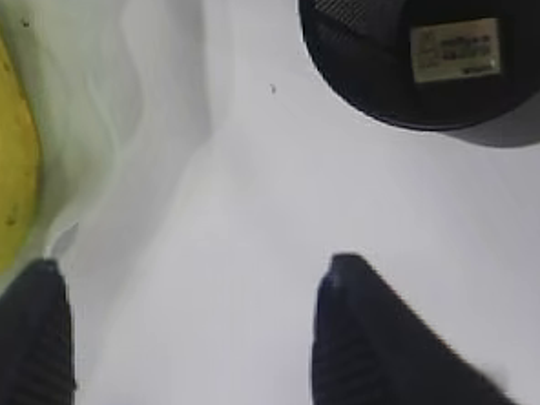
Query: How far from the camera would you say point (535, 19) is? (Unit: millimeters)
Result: Close to 334 mm.
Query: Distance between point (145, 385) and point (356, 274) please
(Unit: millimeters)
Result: My estimate is 319 mm.
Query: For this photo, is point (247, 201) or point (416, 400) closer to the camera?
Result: Should be point (416, 400).
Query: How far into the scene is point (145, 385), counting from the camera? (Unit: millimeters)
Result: Roughly 413 mm from the viewpoint.
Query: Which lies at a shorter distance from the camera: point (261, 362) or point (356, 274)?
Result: Point (356, 274) is closest.
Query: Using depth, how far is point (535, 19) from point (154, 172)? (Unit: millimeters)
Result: About 179 mm, straight-line.
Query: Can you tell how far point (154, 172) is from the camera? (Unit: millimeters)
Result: Point (154, 172) sits about 413 mm away.
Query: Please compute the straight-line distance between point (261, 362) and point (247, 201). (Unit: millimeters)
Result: About 67 mm apart.
